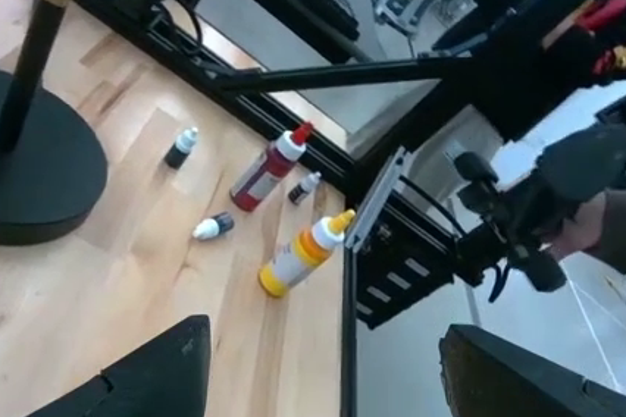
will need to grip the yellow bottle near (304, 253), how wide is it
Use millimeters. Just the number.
32
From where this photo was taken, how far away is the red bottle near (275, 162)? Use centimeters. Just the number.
47.5
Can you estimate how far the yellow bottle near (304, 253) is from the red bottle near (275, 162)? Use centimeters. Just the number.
10.5
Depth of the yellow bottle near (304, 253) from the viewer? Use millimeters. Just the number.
431
